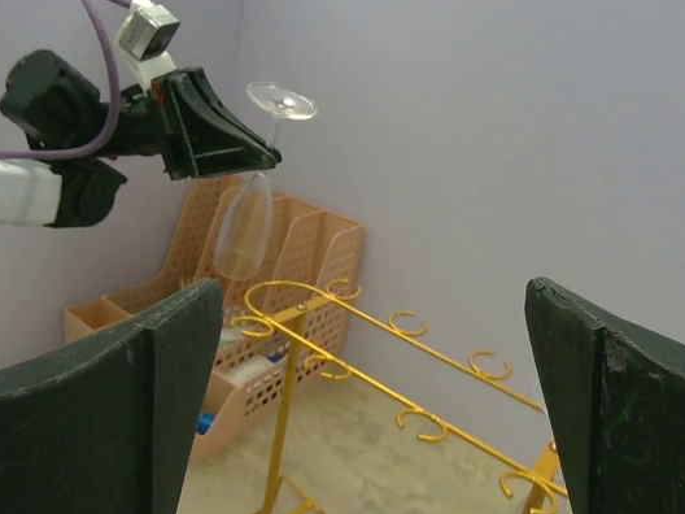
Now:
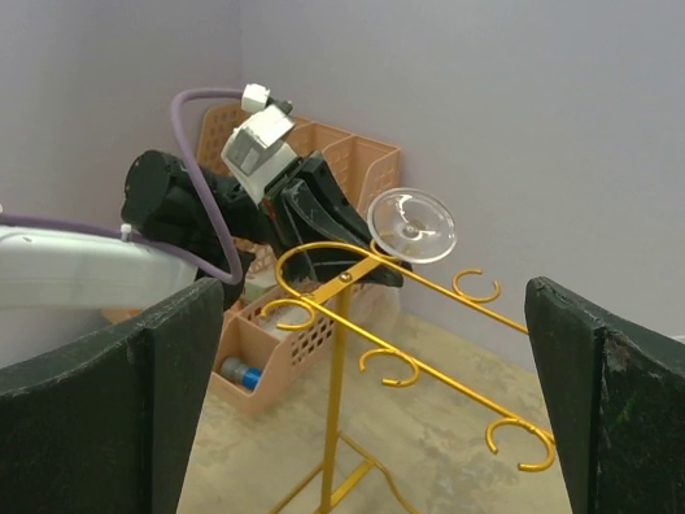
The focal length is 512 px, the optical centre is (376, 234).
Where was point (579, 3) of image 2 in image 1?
[513, 116]
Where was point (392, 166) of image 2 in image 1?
[354, 240]
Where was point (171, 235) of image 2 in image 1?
moved
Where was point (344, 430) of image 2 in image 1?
[288, 474]
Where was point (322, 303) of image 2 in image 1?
[280, 322]
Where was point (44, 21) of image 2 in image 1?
hidden
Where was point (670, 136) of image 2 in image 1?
[584, 228]
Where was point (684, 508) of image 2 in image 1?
on the gripper
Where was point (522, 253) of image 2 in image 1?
[464, 325]
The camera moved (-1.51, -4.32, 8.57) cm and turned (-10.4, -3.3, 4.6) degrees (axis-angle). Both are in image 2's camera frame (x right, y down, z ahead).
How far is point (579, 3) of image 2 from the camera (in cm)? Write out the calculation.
Match in image 1: (513, 116)
Lens distortion: small
Without the rotation = (513, 116) rotated by (10.4, 3.3, -4.6) degrees = (540, -3)
Shift in x = 540 - 579 = -39 px
Pixels from centre = 540 - 376 = 164 px
Depth = (focal length * move right - pixels from centre * move ahead) / shift = (512 * (-1.51) - 164 * 8.57) / (-39) = (-773.12 - 1405.48) / (-39) = -2178.6 / (-39) = 55.9 cm
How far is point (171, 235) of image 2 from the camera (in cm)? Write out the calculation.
Match in image 1: it moved, so can't triangulate
Depth by eye ≈ 42.3 cm
